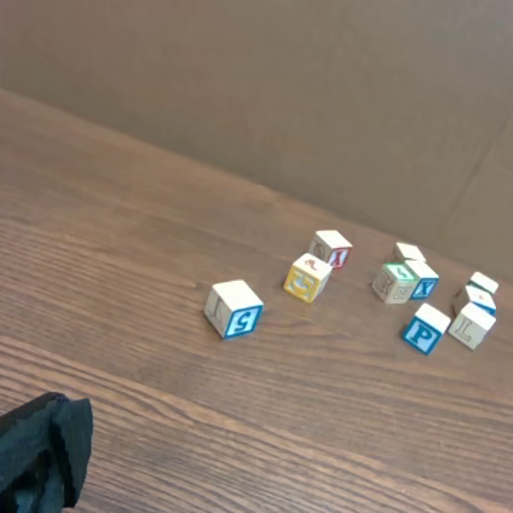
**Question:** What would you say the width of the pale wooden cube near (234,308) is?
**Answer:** About 3.9 cm.

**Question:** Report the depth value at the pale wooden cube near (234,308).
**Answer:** About 34.1 cm.

